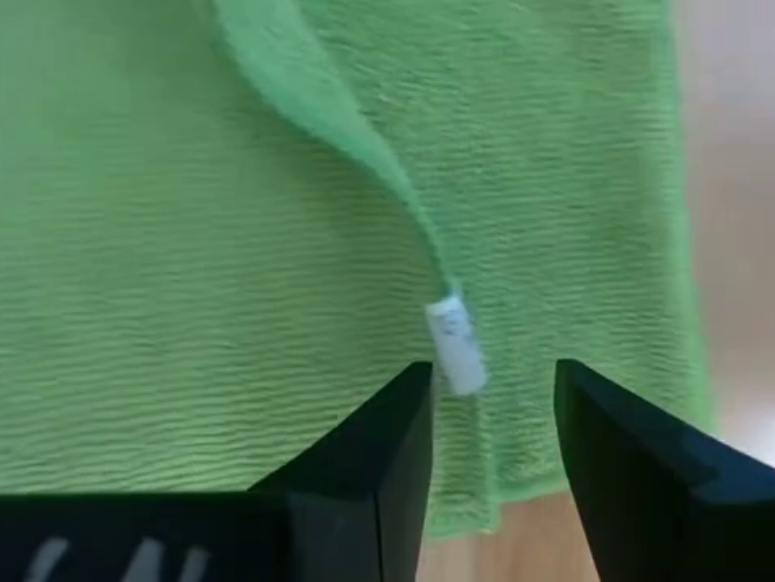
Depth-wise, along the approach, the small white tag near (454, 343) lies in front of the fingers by 0.6 centimeters.
